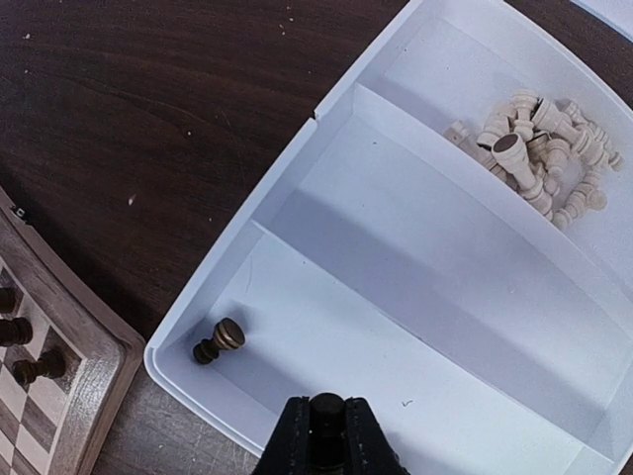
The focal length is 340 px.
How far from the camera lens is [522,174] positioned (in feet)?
0.489

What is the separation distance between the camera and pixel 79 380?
0.142m

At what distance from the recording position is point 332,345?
0.537ft

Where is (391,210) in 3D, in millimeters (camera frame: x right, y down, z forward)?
(36, -13, 170)

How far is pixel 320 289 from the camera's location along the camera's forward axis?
16.7cm

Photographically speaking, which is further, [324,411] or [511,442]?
[511,442]

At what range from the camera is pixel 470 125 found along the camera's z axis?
0.576ft

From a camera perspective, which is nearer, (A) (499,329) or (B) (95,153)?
(A) (499,329)

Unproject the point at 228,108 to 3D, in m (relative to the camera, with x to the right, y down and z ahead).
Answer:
(-0.055, -0.075, 0.184)

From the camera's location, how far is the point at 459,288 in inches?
6.49

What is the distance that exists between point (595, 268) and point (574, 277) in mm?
25

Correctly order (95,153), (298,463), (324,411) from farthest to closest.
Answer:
(95,153), (324,411), (298,463)

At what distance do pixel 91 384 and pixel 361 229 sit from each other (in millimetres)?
172

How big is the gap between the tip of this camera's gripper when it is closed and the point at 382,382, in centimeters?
7.8

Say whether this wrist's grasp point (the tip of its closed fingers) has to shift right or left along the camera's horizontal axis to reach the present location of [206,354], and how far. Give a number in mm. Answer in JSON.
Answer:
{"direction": "left", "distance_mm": 59}

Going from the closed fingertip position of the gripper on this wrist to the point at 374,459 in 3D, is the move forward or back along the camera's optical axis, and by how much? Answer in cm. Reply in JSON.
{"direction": "back", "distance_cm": 3.2}

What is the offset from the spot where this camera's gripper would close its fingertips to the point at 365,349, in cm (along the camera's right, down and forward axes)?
(2.1, 0.4, 7.1)

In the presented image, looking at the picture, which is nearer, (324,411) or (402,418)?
(324,411)

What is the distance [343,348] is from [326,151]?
103mm

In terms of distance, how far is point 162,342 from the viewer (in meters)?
0.128

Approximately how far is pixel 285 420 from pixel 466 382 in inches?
4.90

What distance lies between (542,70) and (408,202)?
128 mm

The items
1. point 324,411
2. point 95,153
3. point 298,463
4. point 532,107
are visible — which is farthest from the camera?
point 95,153

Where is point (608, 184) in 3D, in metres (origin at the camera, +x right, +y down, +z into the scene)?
(0.194, -0.034, 0.167)

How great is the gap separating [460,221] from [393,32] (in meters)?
0.104

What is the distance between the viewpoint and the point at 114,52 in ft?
0.632

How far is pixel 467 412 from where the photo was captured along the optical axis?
15.7 cm
